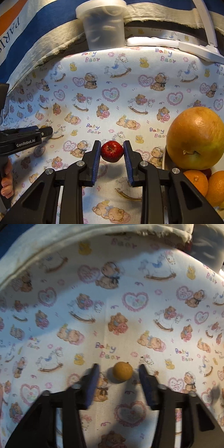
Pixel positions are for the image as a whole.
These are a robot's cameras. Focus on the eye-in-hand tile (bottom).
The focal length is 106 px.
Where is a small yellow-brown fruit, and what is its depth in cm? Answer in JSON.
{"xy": [122, 370], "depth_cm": 11.3}
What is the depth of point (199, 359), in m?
0.152
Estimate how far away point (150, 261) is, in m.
0.091
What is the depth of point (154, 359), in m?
0.148
